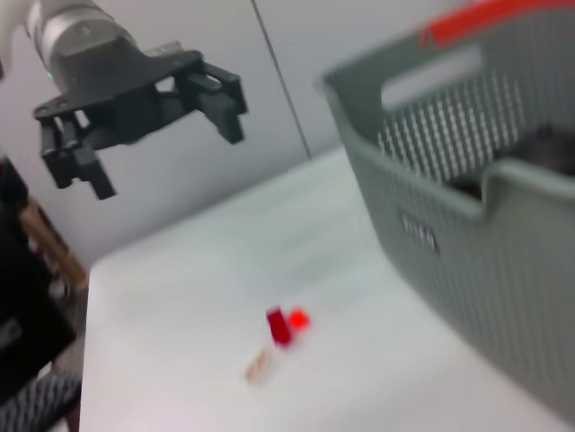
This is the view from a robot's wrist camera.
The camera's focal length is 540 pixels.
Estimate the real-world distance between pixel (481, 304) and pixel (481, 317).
15 mm

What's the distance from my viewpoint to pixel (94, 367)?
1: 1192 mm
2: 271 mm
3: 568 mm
3

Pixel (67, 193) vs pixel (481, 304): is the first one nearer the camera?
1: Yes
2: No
2

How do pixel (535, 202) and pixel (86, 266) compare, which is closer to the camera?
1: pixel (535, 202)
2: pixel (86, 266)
1

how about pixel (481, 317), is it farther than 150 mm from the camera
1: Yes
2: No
1

